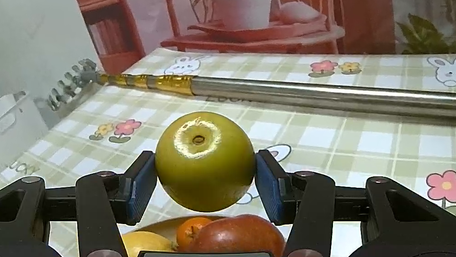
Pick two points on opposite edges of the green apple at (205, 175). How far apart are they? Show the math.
Actual size ≈ 4.1 cm
Edges: (205, 112), (205, 212)
Size in pixels = 212 - 112 = 100 px
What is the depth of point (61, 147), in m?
0.491
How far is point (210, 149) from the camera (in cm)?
12.8
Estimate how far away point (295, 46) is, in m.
0.759
